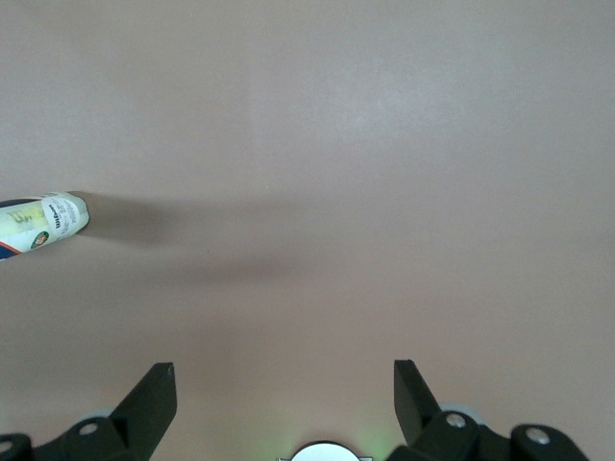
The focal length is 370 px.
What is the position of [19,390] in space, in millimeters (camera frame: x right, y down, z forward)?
(-553, 302, 703)

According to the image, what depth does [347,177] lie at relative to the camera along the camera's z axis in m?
0.596

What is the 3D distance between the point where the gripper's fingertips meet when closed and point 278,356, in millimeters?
540

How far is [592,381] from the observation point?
67.3cm

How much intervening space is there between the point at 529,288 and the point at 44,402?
92.1 centimetres

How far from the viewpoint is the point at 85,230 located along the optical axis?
2.049 feet

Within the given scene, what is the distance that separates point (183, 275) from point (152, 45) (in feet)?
1.202

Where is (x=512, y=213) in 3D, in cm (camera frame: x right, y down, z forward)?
(33.2, -3.0, 60.5)

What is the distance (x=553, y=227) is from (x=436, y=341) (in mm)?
273

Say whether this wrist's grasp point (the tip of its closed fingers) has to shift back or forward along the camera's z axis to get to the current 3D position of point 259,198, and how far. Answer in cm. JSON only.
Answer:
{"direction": "forward", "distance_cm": 44.3}

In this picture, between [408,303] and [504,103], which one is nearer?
[504,103]

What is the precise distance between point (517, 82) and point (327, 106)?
0.951 ft

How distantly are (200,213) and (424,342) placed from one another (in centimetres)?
45.0

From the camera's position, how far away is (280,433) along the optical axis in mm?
715

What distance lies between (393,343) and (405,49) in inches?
19.10

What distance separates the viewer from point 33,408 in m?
0.712

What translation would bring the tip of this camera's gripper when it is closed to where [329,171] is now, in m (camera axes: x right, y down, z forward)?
(0.042, -0.157, 0.431)

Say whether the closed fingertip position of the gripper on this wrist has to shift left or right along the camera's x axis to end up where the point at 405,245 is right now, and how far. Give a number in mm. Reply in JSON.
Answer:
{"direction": "right", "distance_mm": 171}

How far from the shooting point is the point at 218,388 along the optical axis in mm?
694

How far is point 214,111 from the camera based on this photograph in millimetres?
576

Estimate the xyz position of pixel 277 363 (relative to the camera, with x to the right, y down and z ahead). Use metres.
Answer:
(-0.060, 0.241, 0.679)

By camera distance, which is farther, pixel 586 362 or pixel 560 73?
pixel 586 362

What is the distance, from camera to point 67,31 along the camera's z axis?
55.3 centimetres

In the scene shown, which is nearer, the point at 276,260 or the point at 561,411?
the point at 276,260

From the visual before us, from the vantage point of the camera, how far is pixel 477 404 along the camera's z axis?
69.0cm
